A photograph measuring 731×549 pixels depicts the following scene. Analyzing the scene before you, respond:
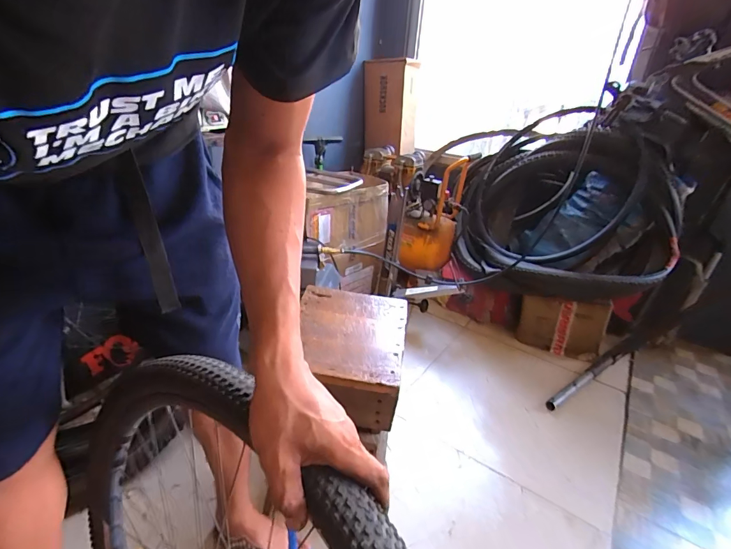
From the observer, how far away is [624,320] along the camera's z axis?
63.65 inches

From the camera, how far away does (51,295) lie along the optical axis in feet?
1.50

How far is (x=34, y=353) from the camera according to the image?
1.541 ft

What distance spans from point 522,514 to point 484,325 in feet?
2.55

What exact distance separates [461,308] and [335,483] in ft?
4.88

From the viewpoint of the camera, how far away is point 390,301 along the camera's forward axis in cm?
95.6

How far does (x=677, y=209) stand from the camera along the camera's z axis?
1.29m

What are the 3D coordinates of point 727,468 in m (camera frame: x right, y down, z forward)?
(0.942, 0.506, 1.029)

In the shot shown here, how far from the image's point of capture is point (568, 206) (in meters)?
1.51

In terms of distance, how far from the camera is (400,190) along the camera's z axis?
1411 millimetres

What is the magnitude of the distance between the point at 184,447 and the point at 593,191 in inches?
61.67

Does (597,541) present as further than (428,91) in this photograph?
No

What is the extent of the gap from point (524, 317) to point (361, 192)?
2.655 feet

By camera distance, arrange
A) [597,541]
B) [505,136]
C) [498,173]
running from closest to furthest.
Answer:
1. [597,541]
2. [498,173]
3. [505,136]

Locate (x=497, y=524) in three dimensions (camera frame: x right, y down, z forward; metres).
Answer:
(0.306, 0.579, 0.917)

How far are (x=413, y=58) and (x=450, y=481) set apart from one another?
1789mm

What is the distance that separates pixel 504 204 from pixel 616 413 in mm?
882

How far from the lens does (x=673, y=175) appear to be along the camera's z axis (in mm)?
1280

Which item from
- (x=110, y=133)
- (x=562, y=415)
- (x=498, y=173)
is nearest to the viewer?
(x=110, y=133)

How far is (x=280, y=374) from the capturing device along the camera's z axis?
0.32 m

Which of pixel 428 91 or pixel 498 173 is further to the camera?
pixel 428 91

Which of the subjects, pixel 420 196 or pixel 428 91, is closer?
pixel 420 196

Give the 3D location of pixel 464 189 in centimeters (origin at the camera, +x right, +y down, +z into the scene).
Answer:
(44.9, -38.5, 180.0)
